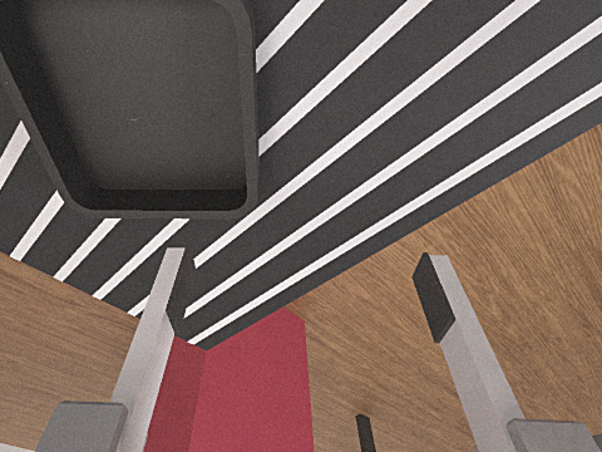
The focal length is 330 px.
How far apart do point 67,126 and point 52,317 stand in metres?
2.139

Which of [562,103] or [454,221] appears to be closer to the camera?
[562,103]

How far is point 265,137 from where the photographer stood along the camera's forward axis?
19.6 cm

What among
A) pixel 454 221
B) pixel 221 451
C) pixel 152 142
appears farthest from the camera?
pixel 454 221

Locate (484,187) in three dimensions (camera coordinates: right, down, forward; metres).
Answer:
(0.122, -0.026, 0.231)

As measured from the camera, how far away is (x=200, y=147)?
194mm

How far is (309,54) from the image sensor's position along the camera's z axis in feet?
0.555

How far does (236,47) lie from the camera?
0.161 m

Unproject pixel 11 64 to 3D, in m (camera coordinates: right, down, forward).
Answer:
(-0.133, -0.074, 0.140)

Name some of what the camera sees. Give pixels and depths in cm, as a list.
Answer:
- tray (134,101): 17.4 cm

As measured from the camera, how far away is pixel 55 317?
1.773 m

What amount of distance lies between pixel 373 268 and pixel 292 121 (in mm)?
1519

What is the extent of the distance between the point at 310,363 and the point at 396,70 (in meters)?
2.283

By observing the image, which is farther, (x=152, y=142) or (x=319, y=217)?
(x=319, y=217)

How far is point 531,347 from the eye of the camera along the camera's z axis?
219.5cm

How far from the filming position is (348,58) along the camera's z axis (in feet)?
0.564

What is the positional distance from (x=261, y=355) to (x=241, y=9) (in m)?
1.497

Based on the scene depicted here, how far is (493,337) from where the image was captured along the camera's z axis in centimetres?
210.1
